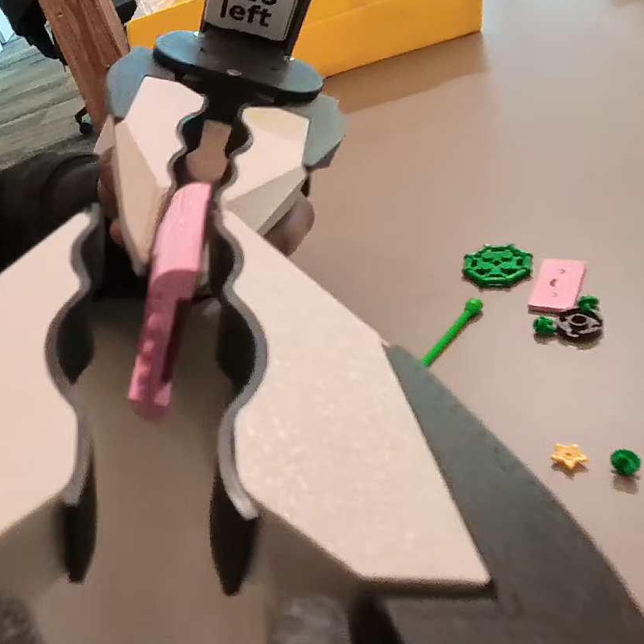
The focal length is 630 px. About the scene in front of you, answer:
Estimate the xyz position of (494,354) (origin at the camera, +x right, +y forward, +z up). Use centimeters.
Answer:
(6.2, 28.7, -1.2)

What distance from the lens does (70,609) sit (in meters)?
0.230

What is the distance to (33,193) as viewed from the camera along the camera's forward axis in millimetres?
359

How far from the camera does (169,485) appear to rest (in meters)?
0.265

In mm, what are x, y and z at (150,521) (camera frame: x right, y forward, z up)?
(-74, 253, -81)

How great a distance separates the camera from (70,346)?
3.65 inches

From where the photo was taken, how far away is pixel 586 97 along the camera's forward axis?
0.423 m

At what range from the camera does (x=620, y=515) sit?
231 mm

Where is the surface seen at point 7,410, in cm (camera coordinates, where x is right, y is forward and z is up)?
(-4.1, 7.5, -1.2)

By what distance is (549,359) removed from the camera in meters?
0.282

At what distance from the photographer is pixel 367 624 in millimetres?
70

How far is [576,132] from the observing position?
0.400 m
